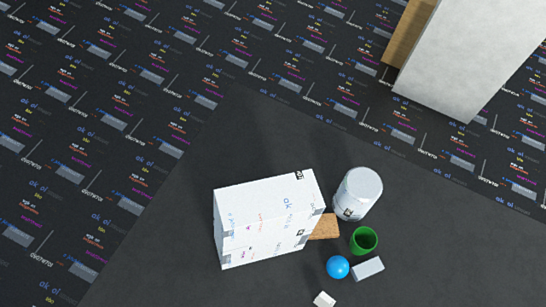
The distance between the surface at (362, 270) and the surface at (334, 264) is 6.3 centimeters.
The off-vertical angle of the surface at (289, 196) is 90 degrees.
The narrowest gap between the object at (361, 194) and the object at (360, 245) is 2.9 centimeters.
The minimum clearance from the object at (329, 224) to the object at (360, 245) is 2.2 centimeters.
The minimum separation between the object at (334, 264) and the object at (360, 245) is 2.4 centimeters.
